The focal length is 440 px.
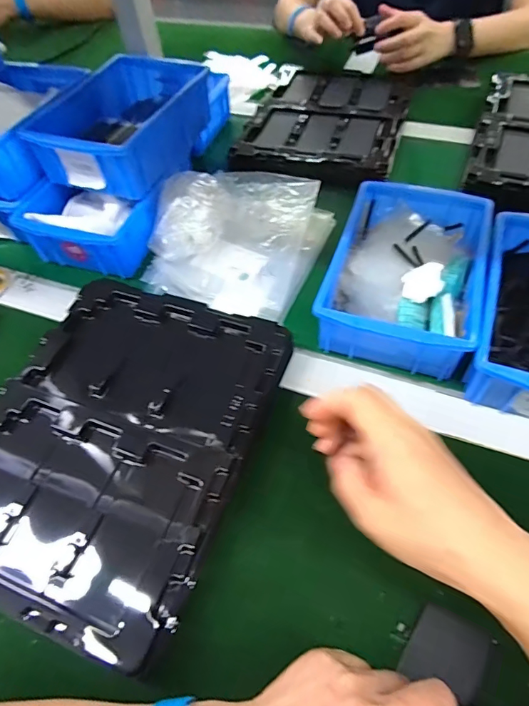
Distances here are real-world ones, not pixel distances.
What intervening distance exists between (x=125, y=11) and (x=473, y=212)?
0.56m

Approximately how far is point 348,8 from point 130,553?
30.10 inches

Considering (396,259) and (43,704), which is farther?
(396,259)

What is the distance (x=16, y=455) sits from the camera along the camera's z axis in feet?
1.16

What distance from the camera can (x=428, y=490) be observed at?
0.22 metres

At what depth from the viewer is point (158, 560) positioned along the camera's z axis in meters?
0.29

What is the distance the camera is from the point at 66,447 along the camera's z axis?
0.36 metres

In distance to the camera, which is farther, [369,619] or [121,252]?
[121,252]

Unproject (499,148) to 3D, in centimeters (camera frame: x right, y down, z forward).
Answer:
(29.4, -25.5, 54.9)

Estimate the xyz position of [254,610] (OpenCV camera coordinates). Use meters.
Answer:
(-0.006, 0.174, 0.296)

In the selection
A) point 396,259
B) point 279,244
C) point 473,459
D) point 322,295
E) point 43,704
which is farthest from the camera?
point 473,459

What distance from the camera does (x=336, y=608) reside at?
29.3cm

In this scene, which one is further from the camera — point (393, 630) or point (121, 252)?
point (121, 252)

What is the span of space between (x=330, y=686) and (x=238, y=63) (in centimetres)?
87.7

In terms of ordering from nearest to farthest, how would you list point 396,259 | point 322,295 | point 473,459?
1. point 322,295
2. point 396,259
3. point 473,459

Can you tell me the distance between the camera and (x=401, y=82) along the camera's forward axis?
0.69 metres

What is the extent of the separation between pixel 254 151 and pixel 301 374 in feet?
1.12

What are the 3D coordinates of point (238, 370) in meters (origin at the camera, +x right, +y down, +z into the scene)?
(-0.023, 0.015, 0.388)

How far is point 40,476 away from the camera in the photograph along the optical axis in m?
0.34

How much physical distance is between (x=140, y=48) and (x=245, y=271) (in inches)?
17.00

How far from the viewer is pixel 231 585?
0.30 m

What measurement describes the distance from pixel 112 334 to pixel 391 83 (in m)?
0.59

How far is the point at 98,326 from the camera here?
0.43 metres
